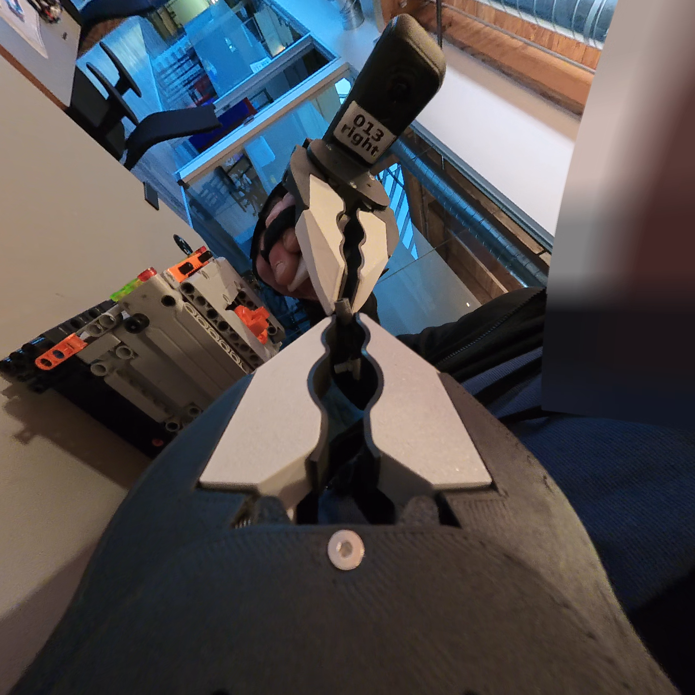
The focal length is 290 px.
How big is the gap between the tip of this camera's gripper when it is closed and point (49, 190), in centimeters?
27.7

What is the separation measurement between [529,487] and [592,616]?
2.1 cm

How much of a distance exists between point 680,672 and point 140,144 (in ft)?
7.491

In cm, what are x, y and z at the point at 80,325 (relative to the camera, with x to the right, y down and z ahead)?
(-15.3, -1.3, 16.7)

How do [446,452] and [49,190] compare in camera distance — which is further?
[49,190]

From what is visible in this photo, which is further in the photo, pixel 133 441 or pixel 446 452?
pixel 133 441

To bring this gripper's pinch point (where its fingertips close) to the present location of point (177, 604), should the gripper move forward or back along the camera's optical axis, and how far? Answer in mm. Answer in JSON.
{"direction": "back", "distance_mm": 108}

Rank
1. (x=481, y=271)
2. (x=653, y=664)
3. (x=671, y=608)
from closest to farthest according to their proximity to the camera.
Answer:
(x=653, y=664), (x=671, y=608), (x=481, y=271)

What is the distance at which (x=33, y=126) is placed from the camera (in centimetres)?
25.7

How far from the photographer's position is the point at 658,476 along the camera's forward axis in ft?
0.636

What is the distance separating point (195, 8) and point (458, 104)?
4.616 m

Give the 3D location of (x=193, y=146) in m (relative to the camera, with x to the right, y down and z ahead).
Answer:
(-2.202, -2.870, 4.169)

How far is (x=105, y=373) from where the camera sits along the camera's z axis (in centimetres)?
15.1

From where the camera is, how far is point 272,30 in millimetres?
4327

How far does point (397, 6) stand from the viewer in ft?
9.940

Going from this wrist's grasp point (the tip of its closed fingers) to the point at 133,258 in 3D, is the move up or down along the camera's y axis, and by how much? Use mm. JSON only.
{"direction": "up", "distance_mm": 72}

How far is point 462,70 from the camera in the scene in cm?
262.2

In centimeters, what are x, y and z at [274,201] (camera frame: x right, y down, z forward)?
(-6.0, -11.9, 23.9)

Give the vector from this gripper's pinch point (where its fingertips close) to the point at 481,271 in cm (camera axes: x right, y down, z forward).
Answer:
(154.9, -86.5, 321.7)

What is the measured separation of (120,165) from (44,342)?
336 millimetres

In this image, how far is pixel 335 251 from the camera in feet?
0.522

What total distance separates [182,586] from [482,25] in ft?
13.521

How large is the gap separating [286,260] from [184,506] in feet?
0.542

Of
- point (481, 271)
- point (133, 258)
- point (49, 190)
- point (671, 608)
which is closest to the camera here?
point (671, 608)

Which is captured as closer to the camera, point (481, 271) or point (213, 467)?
point (213, 467)

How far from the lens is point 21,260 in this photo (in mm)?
183

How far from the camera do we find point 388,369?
97mm
